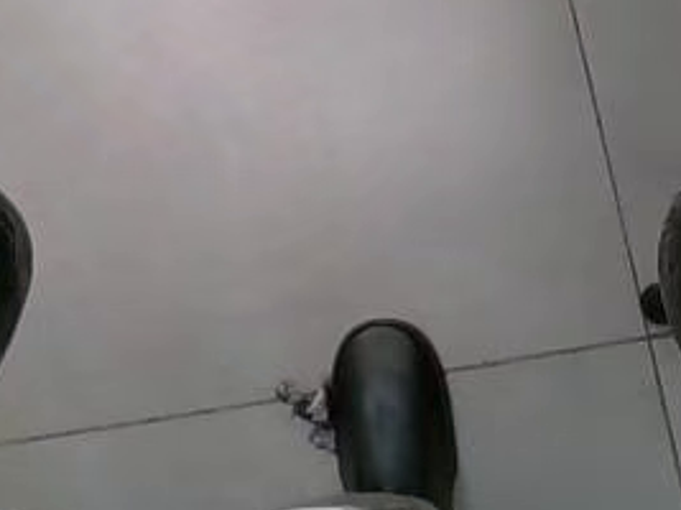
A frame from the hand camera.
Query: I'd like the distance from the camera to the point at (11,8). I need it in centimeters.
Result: It's about 67.3 cm away.
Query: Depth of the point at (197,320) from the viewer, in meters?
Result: Approximately 0.670 m.
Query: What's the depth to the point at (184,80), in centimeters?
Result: 65.9 cm.
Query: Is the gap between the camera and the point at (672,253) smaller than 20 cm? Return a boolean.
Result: True
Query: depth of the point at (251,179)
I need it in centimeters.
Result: The depth is 65.7 cm.
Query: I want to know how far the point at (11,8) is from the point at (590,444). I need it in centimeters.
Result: Straight line: 46.2 cm.
